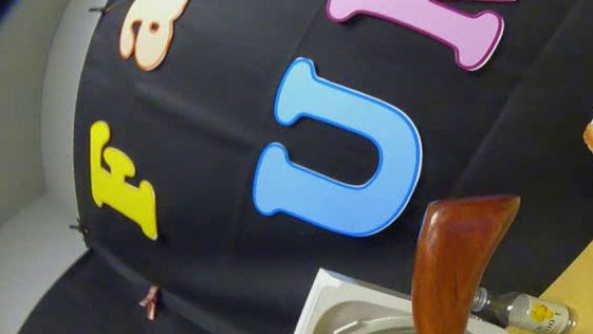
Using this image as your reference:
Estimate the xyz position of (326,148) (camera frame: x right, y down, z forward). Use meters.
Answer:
(0.054, -0.038, 0.626)

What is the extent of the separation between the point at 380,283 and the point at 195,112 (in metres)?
0.558

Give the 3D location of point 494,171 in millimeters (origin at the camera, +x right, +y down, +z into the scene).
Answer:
(337, 4, 511)

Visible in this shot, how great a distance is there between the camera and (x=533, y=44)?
42.0 cm

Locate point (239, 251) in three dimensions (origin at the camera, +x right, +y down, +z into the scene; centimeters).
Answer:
(-13.4, 19.5, 71.8)

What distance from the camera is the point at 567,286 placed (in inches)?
16.75

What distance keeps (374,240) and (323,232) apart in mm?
102

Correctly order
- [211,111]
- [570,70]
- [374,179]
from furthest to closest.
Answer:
[211,111] → [374,179] → [570,70]

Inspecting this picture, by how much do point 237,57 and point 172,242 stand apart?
1.574 ft

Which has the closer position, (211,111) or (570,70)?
(570,70)

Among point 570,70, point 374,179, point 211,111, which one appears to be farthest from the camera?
point 211,111

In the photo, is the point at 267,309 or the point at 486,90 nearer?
the point at 486,90

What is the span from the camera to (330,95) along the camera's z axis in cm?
59.7

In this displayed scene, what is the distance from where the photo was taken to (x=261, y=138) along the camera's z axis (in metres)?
0.664

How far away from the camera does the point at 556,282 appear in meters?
0.468

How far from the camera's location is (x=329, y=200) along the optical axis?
0.636 metres

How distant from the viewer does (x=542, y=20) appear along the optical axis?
0.398 meters

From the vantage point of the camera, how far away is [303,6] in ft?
1.875

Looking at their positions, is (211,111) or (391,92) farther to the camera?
(211,111)

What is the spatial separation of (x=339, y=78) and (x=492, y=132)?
0.287 meters

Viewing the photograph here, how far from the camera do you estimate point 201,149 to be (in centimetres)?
71.3

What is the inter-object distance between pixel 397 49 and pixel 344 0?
0.476 ft

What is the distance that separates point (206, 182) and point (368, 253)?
38.1cm
